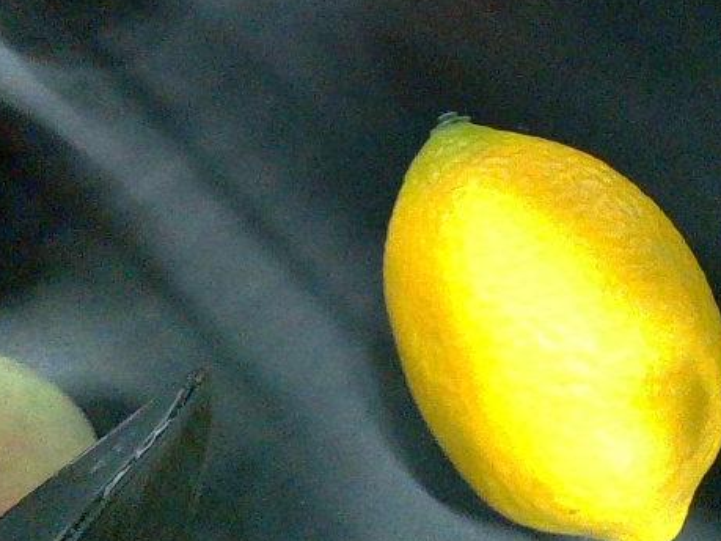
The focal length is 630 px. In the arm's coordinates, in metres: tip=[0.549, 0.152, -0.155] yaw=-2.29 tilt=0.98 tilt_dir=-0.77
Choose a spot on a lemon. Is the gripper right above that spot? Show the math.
Lemon: pixel (555, 331)
Spot straight below the gripper: (452, 408)
Error right in the picture ≈ 0.016 m
Error up in the picture ≈ 0.011 m
Picture right, in the arm's axes = (cos(yaw), sin(yaw)) = (cos(-2.29), sin(-2.29)) = (-0.659, -0.752)
Picture up, in the arm's axes = (-sin(yaw), cos(yaw)) = (0.752, -0.659)
Move = error right × picture right + error up × picture up = 0.016 × (-0.659, -0.752) + 0.011 × (0.752, -0.659) = (-0.002, -0.019) m
Target = tip + move = (0.549, 0.152) + (-0.002, -0.019) = (0.547, 0.133) m
Length of the move = √((-0.002)² + (-0.019)²) = 0.019 m
Lined up (within 0.02 m)? 0.019 < 0.02, so yes
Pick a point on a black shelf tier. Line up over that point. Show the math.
Black shelf tier: pixel (226, 183)
Spot straight below the gripper: (452, 408)
Error right in the picture ≈ -0.059 m
Error up in the picture ≈ 0.075 m
Picture right, in the arm's axes = (cos(yaw), sin(yaw)) = (cos(-2.29), sin(-2.29)) = (-0.659, -0.752)
Picture up, in the arm's axes = (-sin(yaw), cos(yaw)) = (0.752, -0.659)
Move = error right × picture right + error up × picture up = -0.059 × (-0.659, -0.752) + 0.075 × (0.752, -0.659) = (0.095, -0.005) m
Target = tip + move = (0.549, 0.152) + (0.095, -0.005) = (0.644, 0.147) m
Length of the move = √(0.095² + (-0.005)²) = 0.095 m
Lined up before the move (within 0.02 m)? 0.095 ≥ 0.02, so no
